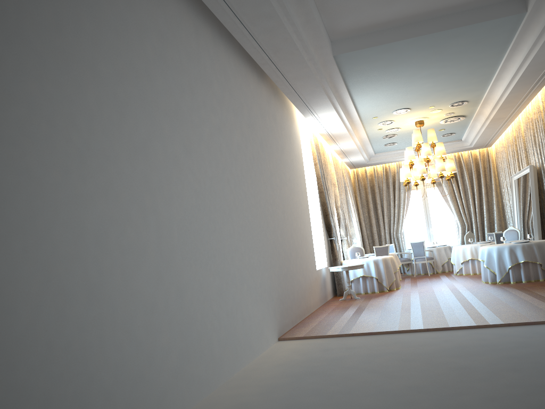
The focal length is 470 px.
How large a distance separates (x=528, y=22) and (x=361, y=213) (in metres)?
10.9

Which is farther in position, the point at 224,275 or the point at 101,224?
the point at 224,275

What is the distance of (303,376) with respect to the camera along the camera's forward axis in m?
4.78

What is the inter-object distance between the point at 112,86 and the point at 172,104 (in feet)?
3.27

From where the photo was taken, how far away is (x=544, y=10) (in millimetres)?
6814

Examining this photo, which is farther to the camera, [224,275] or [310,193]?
[310,193]

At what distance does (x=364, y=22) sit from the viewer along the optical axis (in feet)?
23.6

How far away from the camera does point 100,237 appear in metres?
3.26

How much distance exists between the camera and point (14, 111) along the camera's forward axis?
268 cm

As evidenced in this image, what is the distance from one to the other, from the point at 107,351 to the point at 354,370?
8.52 feet

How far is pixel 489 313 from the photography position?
6907 millimetres

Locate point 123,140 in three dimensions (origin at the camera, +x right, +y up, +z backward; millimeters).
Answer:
(-1169, 498, -3696)

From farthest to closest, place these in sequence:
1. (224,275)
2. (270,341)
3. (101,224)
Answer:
(270,341)
(224,275)
(101,224)

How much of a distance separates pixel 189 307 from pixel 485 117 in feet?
35.9

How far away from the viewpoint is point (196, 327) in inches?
175

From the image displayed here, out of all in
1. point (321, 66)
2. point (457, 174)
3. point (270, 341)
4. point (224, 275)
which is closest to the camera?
point (224, 275)

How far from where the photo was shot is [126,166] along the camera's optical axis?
369 centimetres

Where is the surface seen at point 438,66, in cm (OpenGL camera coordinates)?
(309, 257, -881)

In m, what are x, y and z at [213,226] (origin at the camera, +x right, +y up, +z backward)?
(-0.65, -0.24, -5.16)

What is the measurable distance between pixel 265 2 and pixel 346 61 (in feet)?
9.81

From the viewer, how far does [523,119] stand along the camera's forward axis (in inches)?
489

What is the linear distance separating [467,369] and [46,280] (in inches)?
145

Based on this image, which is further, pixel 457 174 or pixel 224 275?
pixel 457 174
